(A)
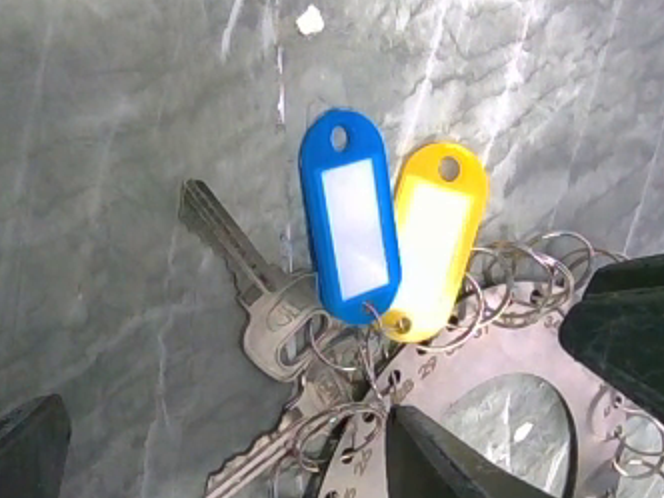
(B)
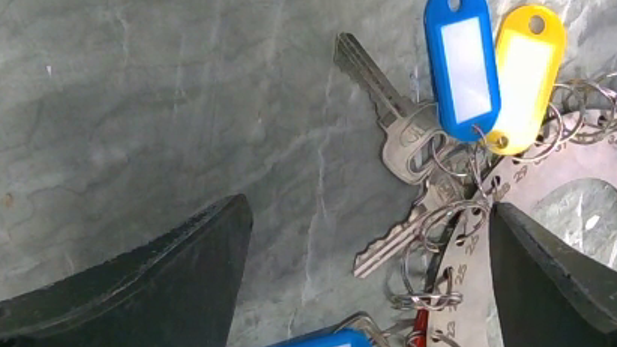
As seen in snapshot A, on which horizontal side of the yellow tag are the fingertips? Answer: left
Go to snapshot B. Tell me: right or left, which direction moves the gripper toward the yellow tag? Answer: right
